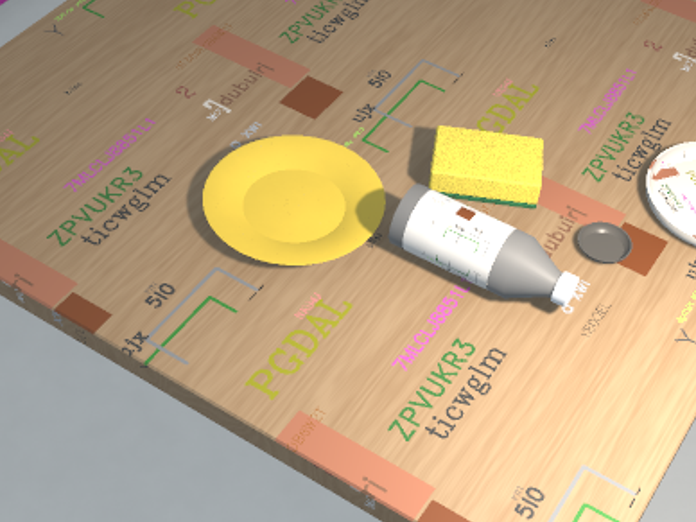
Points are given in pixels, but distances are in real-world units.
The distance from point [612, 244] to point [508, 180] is 12 cm.
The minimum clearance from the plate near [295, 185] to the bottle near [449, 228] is 2 cm.
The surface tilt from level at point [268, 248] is 16°.
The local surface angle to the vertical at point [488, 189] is 1°.
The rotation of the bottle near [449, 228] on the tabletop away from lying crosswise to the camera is 32°.
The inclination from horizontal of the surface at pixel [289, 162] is 20°.
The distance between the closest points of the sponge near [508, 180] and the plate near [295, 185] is 5 cm.
